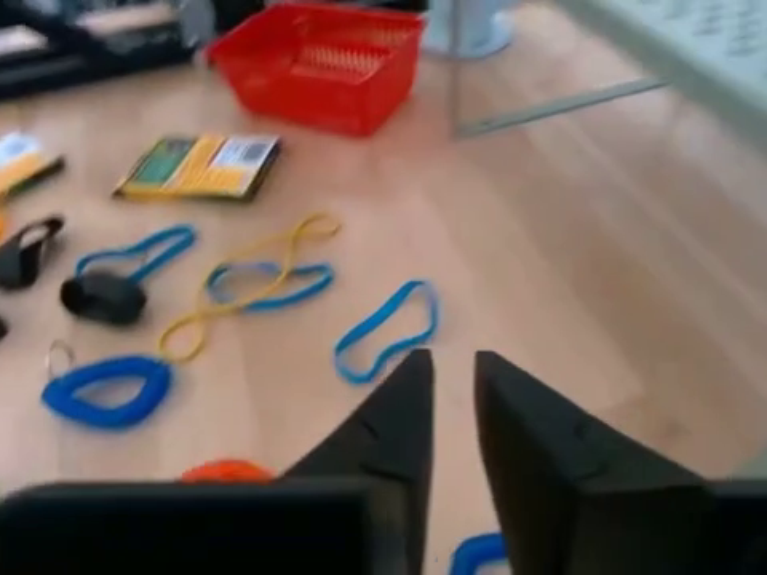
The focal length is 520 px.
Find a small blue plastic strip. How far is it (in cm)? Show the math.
Pixel: (365, 328)
Edge pixels: (342, 374), (437, 294)
Apparent size = √((437 − 342)² + (374 − 294)²) = 124 px
Real size ≈ 7.1 cm
Depth = focal length × real size / apparent size = 520 × 7.1 / 124 = 29.8 cm
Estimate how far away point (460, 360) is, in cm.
27.0
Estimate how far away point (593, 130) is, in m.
0.400
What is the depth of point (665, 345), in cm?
26.9
